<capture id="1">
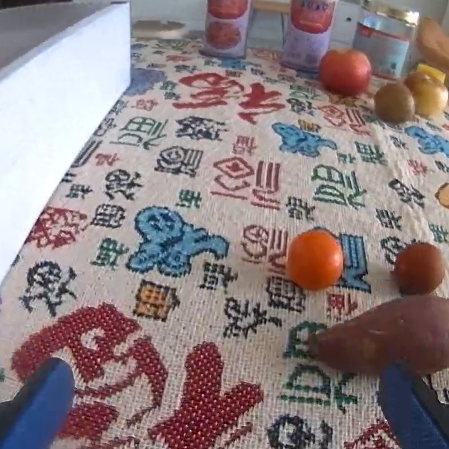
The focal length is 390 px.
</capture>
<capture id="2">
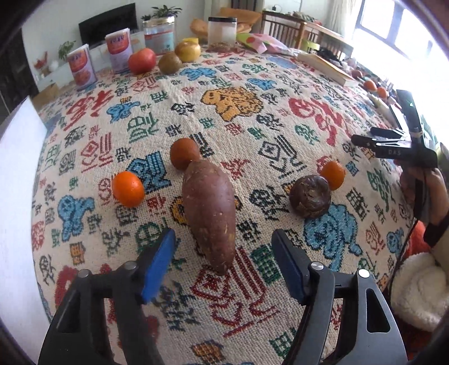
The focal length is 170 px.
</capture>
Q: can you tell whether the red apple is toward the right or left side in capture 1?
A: right
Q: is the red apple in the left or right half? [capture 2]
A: left
